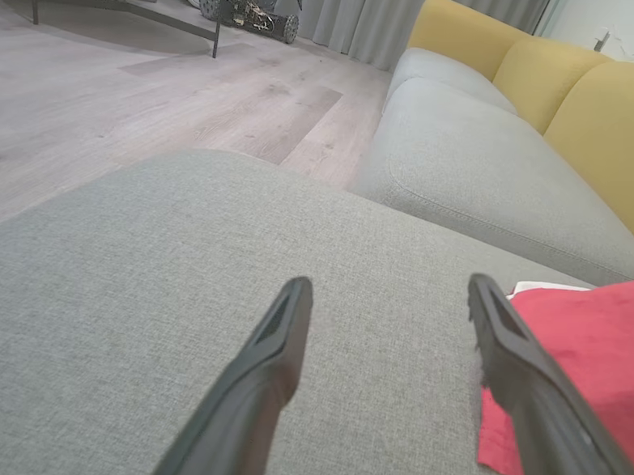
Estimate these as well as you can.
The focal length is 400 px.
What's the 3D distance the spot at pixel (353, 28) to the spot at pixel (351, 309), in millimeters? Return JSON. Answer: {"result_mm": 3659}
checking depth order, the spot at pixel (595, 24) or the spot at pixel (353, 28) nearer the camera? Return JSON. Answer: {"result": "spot at pixel (595, 24)"}
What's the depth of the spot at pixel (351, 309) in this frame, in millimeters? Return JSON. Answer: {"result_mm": 270}
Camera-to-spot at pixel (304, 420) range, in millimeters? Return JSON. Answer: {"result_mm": 197}
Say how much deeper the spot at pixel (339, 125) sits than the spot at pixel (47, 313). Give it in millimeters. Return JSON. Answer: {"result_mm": 1590}
